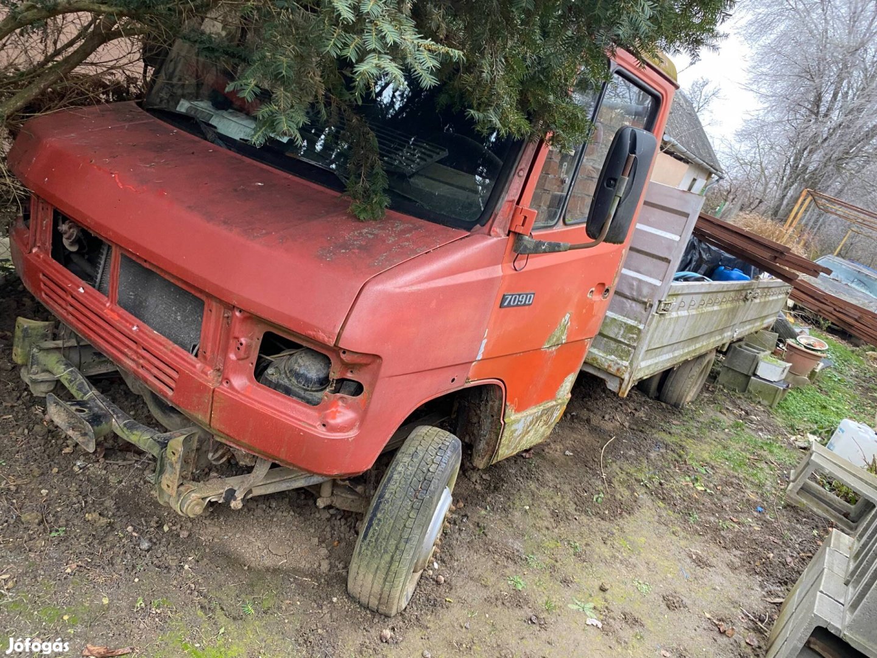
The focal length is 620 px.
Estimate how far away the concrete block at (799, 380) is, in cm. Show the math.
Edge pixels: (785, 376), (810, 384)
Physical size ≈ 35.0 cm
Size in the image = √((810 - 785)² + (384 - 376)²) = 26 px
Distance = focal length · physical size / size in the image = 620 · 35.0 / 26 = 834.6 cm
